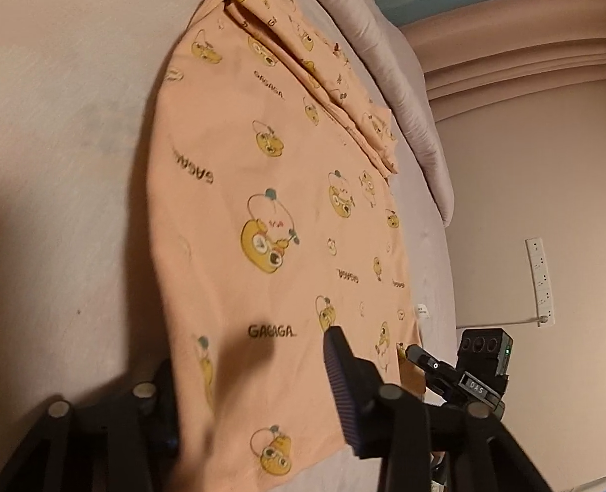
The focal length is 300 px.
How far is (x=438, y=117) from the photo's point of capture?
1682 mm

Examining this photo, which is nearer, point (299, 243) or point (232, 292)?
point (232, 292)

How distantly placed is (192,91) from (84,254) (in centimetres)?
10.2

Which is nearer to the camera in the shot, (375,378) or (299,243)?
(375,378)

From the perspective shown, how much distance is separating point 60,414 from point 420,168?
40.79 inches

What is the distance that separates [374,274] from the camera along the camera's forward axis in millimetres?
299

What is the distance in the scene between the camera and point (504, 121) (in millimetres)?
1443

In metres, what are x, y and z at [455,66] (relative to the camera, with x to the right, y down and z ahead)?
(0.899, -1.027, 1.351)

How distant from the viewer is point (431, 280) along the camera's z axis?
63.9 centimetres

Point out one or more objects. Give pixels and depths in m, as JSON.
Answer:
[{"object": "shirt", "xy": [273, 212], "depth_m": 0.175}]

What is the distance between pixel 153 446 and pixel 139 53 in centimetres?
16.9

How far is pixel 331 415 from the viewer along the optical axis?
179 mm

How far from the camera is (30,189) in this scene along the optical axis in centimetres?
6.6

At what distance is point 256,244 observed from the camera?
15.6 cm

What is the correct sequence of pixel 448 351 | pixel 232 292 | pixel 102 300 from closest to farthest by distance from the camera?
pixel 102 300 < pixel 232 292 < pixel 448 351

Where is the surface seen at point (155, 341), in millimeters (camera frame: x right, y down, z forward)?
(-53, 35, 97)

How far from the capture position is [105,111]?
0.314 feet

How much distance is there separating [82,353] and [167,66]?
13.8cm
